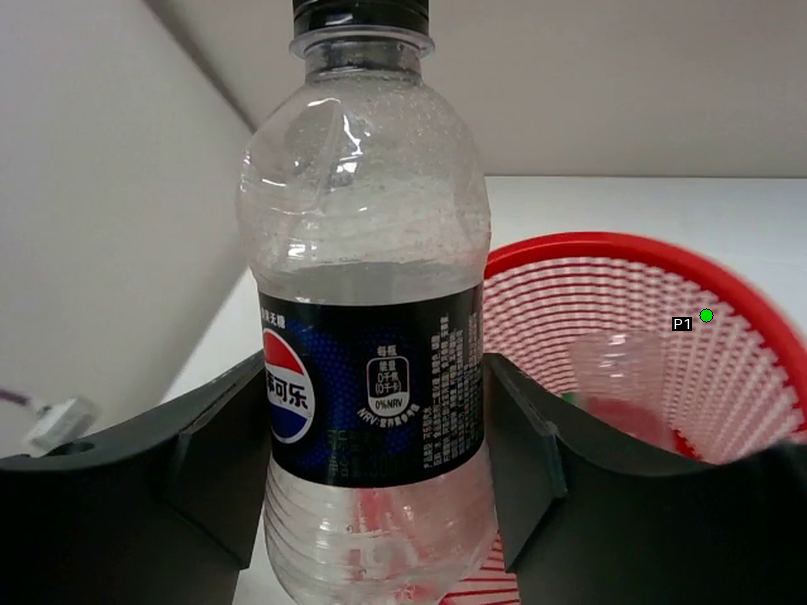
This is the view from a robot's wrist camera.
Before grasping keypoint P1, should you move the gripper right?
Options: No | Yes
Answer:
Yes
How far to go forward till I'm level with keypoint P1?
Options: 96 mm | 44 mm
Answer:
96 mm
